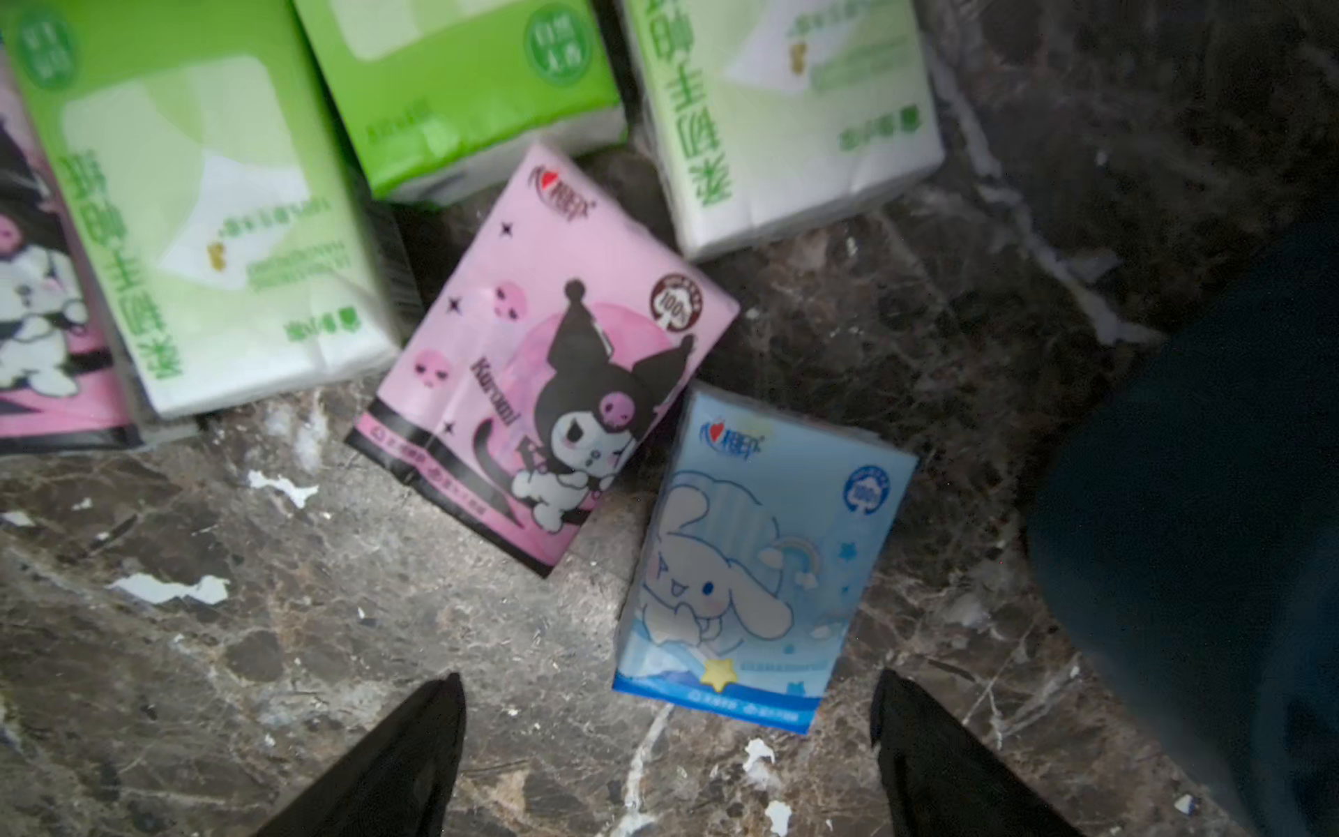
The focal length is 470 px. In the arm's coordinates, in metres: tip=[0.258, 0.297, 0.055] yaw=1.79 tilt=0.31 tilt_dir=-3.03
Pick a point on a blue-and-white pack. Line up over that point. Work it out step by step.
Blue-and-white pack: pixel (774, 515)
Spot straight below the gripper: (664, 665)
Error right in the image ≈ 0.023 m
Error up in the image ≈ 0.033 m
Image right, in the arm's axes = (cos(yaw), sin(yaw)) = (cos(1.79), sin(1.79)) = (-0.217, 0.976)
Image up, in the arm's axes = (-sin(yaw), cos(yaw)) = (-0.976, -0.217)
Move = error right × image right + error up × image up = 0.023 × (-0.217, 0.976) + 0.033 × (-0.976, -0.217) = (-0.037, 0.015) m
Target = tip + move = (0.258, 0.297) + (-0.037, 0.015) = (0.221, 0.312) m
Length of the move = √((-0.037)² + 0.015²) = 0.040 m
Lined up to begin with (within 0.02 m)? 0.040 ≥ 0.02, so no
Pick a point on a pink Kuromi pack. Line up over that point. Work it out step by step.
Pink Kuromi pack: pixel (569, 329)
Spot straight below the gripper: (664, 665)
Error right in the image ≈ -0.021 m
Error up in the image ≈ 0.068 m
Image right, in the arm's axes = (cos(yaw), sin(yaw)) = (cos(1.79), sin(1.79)) = (-0.217, 0.976)
Image up, in the arm's axes = (-sin(yaw), cos(yaw)) = (-0.976, -0.217)
Move = error right × image right + error up × image up = -0.021 × (-0.217, 0.976) + 0.068 × (-0.976, -0.217) = (-0.062, -0.035) m
Target = tip + move = (0.258, 0.297) + (-0.062, -0.035) = (0.196, 0.262) m
Length of the move = √((-0.062)² + (-0.035)²) = 0.071 m
Lined up to begin with (within 0.02 m)? 0.071 ≥ 0.02, so no
